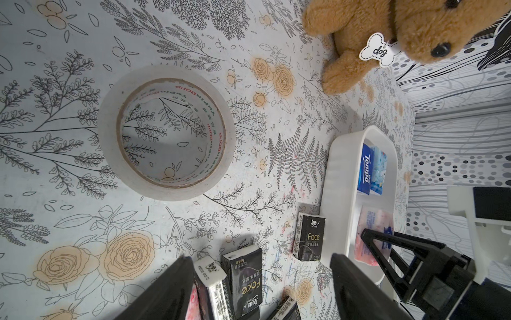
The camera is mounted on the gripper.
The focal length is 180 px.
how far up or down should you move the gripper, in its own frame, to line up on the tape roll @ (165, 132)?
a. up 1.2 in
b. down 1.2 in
a

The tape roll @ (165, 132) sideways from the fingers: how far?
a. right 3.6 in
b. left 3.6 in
b

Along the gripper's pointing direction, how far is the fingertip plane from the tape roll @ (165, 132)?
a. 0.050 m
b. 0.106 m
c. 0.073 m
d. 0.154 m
b

